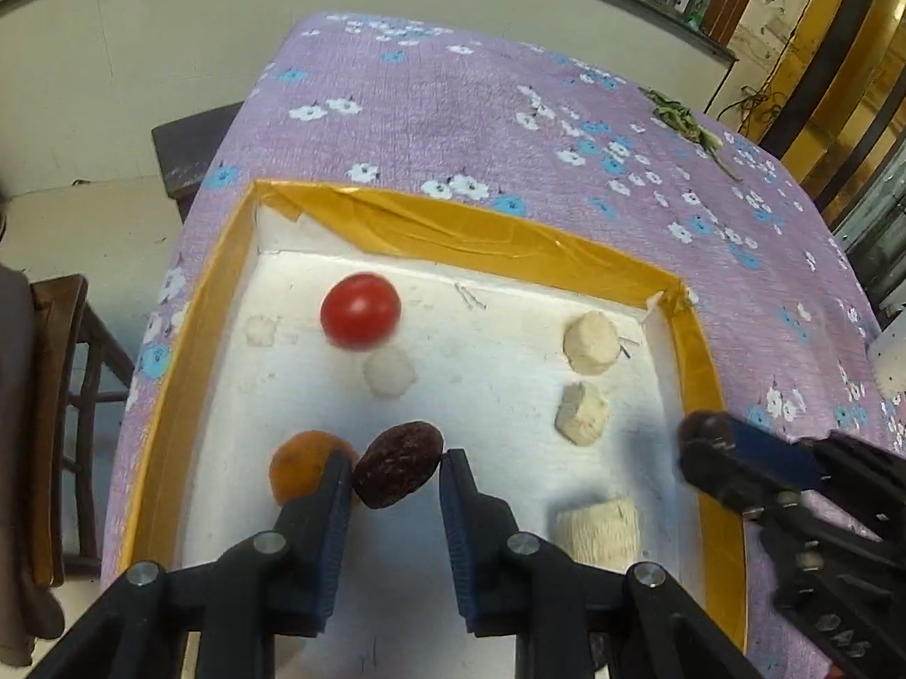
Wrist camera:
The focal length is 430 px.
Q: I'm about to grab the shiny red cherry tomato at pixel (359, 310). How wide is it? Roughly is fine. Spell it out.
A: three centimetres
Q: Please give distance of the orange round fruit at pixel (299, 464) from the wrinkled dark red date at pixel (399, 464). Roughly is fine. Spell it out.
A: three centimetres
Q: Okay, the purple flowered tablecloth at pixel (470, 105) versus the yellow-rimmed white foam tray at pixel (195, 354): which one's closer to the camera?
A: the yellow-rimmed white foam tray
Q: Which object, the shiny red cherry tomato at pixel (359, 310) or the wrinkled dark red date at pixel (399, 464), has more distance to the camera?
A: the shiny red cherry tomato
